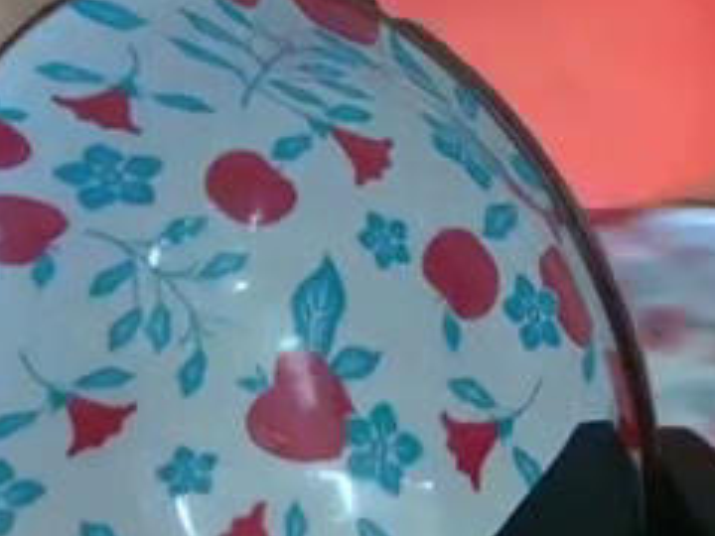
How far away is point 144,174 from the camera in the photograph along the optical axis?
0.530 ft

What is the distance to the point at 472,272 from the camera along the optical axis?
0.452ft

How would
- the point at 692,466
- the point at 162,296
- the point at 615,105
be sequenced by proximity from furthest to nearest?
the point at 615,105 > the point at 162,296 > the point at 692,466

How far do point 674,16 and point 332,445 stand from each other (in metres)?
0.16

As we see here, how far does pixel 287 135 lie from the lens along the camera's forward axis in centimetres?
14.9

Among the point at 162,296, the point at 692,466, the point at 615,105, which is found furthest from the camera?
the point at 615,105

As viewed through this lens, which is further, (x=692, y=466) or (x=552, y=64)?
(x=552, y=64)

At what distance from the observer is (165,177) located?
161mm

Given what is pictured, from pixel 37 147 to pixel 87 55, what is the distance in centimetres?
1.8

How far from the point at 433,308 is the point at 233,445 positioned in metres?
0.05

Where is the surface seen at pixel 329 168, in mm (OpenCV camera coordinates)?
(-4, -15, 148)

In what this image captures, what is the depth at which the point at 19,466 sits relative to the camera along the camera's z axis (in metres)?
0.17

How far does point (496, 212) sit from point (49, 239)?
7.7cm

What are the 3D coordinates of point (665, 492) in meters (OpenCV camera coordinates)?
(0.029, 0.021, 0.086)

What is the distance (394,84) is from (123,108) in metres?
0.05

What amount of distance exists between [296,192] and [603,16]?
145 mm

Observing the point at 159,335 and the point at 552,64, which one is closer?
the point at 159,335

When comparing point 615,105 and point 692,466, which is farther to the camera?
point 615,105

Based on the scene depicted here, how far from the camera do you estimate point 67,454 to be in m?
0.17

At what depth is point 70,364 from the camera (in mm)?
173

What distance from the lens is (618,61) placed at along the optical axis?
256 millimetres

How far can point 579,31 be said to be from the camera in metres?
0.26

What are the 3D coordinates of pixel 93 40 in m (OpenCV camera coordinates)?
(-0.038, -0.033, 0.153)
